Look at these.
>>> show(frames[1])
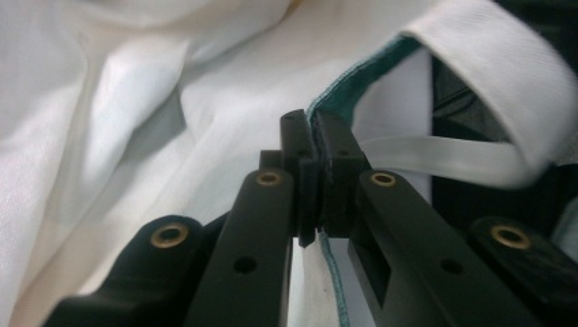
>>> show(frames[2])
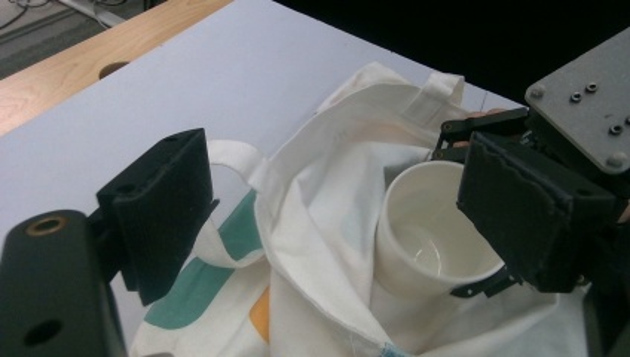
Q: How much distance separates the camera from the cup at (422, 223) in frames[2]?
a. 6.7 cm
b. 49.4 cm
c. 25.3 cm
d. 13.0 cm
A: c.
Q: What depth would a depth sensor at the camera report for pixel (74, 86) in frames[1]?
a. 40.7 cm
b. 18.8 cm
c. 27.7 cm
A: b.
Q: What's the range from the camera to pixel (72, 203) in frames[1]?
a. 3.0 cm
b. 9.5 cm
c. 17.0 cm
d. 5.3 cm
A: c.
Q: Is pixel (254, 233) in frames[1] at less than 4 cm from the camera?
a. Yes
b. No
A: b.
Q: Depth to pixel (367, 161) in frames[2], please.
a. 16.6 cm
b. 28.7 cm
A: b.
